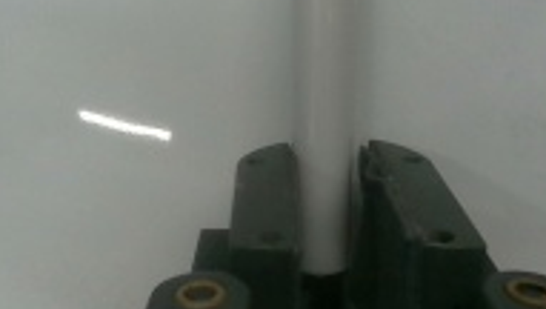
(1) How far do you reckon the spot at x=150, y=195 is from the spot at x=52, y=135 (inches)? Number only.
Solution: 0.9
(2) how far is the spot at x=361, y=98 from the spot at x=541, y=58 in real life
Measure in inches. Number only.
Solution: 1.2
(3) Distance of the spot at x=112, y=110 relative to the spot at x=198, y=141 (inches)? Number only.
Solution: 0.7
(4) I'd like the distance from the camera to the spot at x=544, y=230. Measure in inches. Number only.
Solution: 4.0
